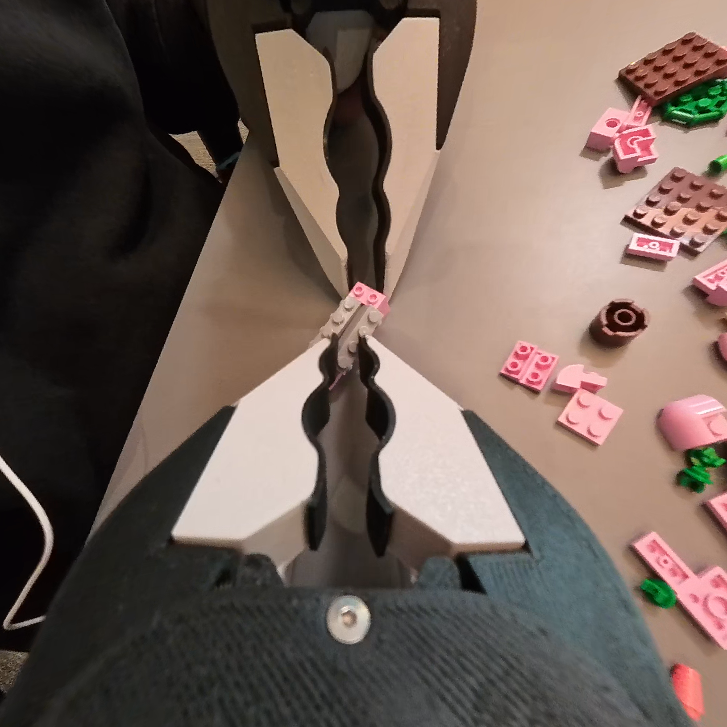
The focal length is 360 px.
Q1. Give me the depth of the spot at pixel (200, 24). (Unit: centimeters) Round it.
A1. 21

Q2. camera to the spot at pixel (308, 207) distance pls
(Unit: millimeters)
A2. 145

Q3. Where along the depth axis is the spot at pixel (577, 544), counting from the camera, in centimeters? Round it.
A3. 6

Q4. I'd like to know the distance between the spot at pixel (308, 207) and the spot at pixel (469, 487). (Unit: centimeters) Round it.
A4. 12

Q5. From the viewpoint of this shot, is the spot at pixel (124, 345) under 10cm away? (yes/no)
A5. No.

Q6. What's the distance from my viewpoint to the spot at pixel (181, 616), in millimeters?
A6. 48

